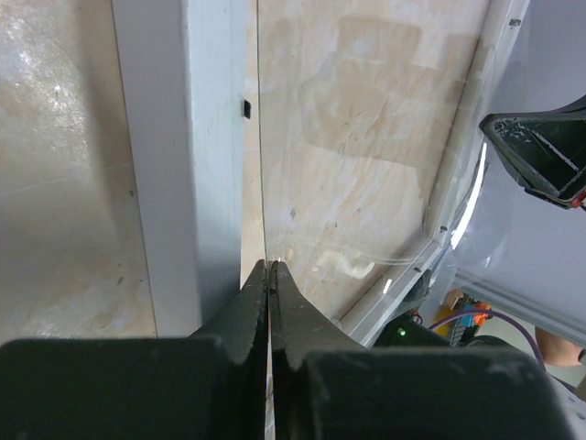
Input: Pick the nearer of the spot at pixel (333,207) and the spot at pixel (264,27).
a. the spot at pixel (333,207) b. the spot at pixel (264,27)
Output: b
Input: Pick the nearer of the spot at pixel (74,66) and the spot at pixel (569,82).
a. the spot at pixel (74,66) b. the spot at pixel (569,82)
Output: a
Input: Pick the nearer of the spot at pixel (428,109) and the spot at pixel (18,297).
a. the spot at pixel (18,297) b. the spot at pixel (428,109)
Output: a
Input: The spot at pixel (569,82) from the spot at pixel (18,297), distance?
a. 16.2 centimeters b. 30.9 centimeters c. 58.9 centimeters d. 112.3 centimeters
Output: c
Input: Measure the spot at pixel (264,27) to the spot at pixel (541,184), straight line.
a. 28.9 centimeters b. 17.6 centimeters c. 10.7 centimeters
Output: a
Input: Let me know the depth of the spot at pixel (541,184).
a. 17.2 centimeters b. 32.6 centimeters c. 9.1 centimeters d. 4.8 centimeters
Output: b
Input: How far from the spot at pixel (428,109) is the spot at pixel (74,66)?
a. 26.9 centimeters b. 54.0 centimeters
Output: a
